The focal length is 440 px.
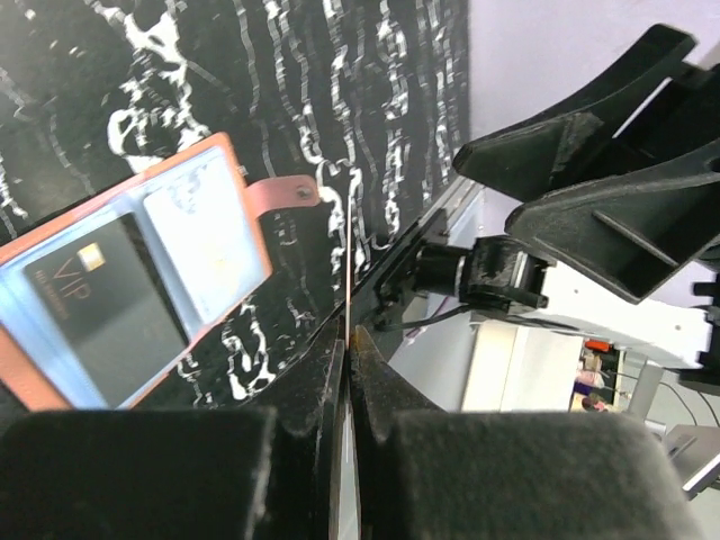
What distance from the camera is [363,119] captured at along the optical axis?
0.397 meters

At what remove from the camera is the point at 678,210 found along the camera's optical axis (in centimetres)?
18.6

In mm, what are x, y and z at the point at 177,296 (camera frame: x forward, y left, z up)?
(241, 96, -13)

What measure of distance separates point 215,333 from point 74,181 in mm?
125

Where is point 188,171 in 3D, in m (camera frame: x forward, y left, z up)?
(0.234, 0.087, 0.054)

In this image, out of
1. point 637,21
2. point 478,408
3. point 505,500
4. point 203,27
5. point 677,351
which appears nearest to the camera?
point 505,500

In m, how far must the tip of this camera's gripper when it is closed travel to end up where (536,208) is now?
0.094

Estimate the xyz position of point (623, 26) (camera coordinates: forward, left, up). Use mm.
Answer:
(541, -338, 306)

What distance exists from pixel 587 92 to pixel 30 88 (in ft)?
0.812

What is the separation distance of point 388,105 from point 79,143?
304 millimetres

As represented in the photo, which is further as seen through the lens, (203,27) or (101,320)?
(203,27)

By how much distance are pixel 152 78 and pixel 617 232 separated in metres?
0.230

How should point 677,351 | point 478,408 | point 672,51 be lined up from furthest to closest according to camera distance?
point 478,408
point 677,351
point 672,51

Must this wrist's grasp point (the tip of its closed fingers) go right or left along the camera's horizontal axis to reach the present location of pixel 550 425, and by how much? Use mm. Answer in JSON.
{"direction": "right", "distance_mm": 17}

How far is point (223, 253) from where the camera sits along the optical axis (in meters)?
0.264

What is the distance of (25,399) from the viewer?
0.611 ft

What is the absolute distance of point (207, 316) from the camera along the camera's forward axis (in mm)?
263

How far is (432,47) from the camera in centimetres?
49.5

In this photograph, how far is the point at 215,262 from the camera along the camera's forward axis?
261 mm

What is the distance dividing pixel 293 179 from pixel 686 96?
8.29 inches

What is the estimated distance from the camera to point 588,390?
309.3 centimetres

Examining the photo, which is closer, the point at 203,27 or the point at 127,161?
the point at 127,161

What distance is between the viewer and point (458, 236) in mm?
692

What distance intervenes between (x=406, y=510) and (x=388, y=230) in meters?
0.455

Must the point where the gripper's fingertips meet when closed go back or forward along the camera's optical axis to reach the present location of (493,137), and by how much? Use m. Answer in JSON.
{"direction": "forward", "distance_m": 0.056}

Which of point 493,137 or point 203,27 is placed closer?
point 493,137

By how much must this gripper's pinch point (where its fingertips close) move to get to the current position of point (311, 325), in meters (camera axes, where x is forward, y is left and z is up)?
(0.230, 0.033, -0.026)
